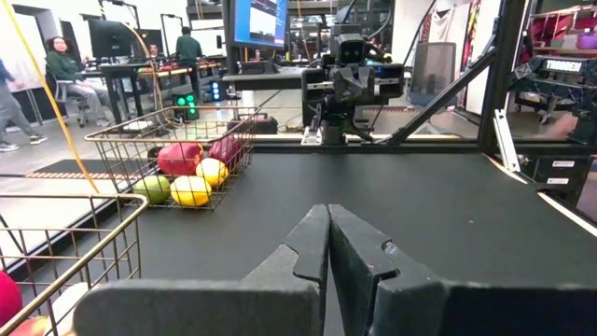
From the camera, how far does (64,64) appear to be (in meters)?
3.516

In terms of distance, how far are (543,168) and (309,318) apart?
0.843 m

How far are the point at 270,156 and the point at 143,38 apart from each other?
12.722 feet

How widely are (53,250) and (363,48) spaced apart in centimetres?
56.6

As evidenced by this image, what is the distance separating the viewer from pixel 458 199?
477 mm

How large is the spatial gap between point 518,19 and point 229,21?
0.853 metres

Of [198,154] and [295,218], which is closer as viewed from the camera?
[295,218]

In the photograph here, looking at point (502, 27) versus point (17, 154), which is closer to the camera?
point (502, 27)

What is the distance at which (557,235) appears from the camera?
0.381 meters

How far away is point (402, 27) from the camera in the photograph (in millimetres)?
3809

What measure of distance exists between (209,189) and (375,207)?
0.273m

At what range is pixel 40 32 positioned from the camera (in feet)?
12.468

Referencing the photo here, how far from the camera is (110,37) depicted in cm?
323.3

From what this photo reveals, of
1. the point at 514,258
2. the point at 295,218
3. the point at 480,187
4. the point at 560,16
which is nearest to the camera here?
the point at 514,258

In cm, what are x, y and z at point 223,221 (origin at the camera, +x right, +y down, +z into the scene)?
(-11.3, 7.4, 44.2)

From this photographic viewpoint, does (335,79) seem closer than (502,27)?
Yes

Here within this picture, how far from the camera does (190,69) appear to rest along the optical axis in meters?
3.850

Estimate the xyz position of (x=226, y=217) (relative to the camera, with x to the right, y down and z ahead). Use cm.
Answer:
(-11.1, 7.0, 45.0)

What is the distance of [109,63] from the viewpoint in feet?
11.255

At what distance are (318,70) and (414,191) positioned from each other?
282 mm

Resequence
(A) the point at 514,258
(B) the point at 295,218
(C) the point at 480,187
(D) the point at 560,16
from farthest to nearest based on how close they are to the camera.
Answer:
1. (D) the point at 560,16
2. (C) the point at 480,187
3. (B) the point at 295,218
4. (A) the point at 514,258

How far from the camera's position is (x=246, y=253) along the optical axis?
0.373m

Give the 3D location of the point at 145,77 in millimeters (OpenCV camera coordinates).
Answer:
(-1825, -1108, 3533)
